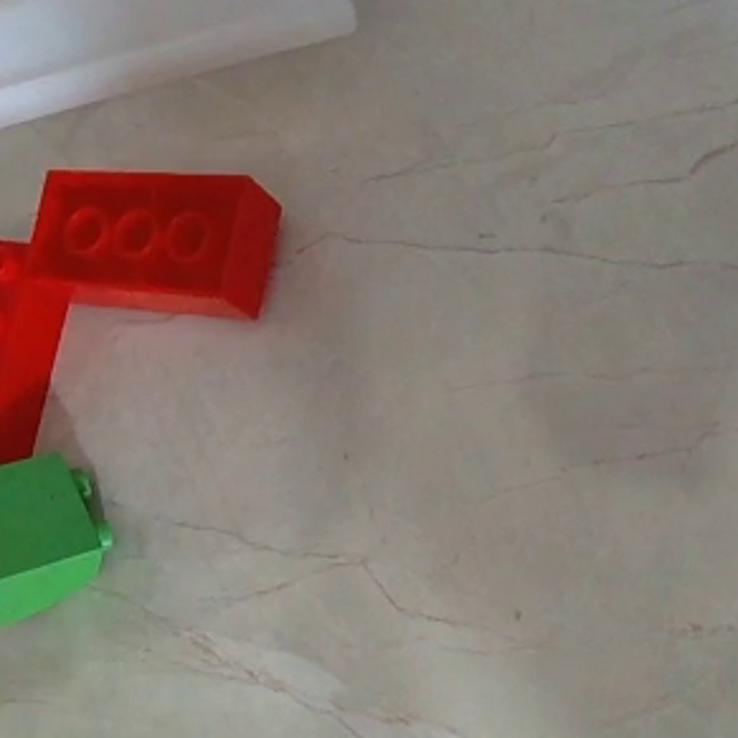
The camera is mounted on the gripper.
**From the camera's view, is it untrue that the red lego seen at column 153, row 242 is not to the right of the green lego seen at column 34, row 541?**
yes

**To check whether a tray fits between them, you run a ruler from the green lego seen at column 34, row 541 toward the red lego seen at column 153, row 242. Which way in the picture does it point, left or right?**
right

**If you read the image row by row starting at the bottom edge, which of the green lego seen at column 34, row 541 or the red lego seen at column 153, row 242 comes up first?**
the green lego

